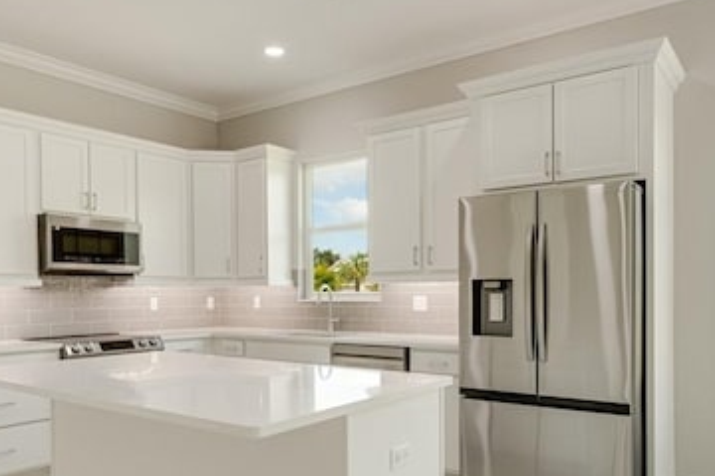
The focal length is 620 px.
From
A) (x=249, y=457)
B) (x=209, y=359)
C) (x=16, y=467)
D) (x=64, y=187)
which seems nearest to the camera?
(x=249, y=457)

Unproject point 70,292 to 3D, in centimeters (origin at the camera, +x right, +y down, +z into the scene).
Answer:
(-222, 44, 480)

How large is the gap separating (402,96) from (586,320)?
247 centimetres

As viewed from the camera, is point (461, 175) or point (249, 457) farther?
point (461, 175)

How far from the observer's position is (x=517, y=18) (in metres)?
4.12

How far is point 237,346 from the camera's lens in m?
4.90

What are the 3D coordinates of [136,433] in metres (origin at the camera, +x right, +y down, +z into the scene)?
(-0.90, 0.80, 2.47)

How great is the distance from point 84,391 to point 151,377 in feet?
1.20

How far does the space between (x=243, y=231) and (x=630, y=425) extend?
3489mm

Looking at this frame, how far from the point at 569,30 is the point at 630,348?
7.10 ft

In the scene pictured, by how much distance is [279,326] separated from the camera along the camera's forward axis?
215 inches

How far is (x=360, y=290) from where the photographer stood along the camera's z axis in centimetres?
504

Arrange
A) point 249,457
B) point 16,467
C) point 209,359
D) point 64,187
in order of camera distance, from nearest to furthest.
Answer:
point 249,457 < point 209,359 < point 16,467 < point 64,187

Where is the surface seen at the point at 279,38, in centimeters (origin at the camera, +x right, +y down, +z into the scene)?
(-54, -135, 443)

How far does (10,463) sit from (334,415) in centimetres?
311

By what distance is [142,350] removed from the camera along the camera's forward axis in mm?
4411

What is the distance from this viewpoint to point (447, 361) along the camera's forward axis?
148 inches

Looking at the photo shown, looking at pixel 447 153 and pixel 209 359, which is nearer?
pixel 209 359

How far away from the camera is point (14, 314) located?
4.44 metres

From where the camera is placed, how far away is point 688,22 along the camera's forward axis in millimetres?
3684

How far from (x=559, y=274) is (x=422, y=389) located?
1.39m

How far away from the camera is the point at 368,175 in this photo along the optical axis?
179 inches

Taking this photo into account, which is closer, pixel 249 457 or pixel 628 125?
pixel 249 457
